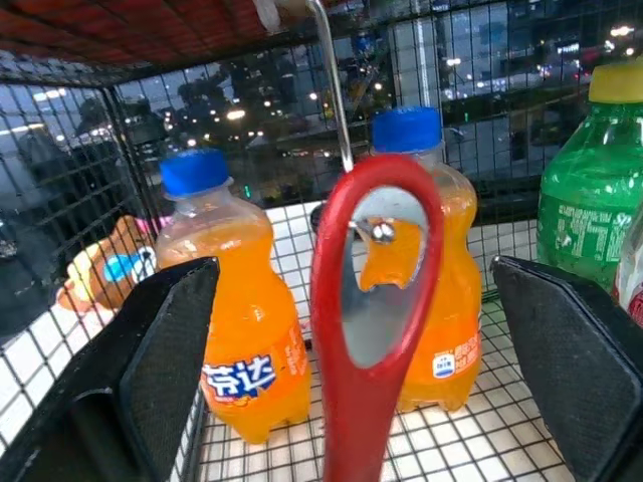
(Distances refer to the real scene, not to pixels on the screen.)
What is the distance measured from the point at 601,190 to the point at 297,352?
18.1cm

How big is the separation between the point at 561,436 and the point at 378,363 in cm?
3.7

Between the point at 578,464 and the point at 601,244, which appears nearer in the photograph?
the point at 578,464

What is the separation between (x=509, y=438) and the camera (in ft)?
0.69

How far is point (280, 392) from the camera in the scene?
22.4 centimetres

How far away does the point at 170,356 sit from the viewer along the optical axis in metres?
0.07

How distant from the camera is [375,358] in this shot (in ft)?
0.29

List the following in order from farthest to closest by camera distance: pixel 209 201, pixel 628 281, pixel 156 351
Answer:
pixel 209 201, pixel 628 281, pixel 156 351

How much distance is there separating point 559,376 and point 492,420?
0.560ft

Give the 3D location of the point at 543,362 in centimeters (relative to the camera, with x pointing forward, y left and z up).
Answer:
(8.1, -4.5, -2.5)

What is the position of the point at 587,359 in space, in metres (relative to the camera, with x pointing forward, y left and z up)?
(0.067, -0.046, -0.021)

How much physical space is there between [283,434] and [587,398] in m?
0.20

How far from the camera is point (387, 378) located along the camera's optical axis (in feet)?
0.29

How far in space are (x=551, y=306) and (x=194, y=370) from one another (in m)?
0.07

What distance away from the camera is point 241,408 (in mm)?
220

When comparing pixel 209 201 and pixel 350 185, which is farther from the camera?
pixel 209 201

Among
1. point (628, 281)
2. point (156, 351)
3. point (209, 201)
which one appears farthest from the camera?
point (209, 201)

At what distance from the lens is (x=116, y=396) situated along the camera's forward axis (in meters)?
0.06

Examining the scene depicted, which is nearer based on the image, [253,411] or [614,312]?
[614,312]

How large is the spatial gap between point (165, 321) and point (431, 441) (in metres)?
0.20

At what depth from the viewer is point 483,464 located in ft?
0.66

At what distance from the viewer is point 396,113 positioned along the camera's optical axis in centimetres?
17.3

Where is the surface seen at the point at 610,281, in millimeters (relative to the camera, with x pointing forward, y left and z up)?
(206, -151, -22)
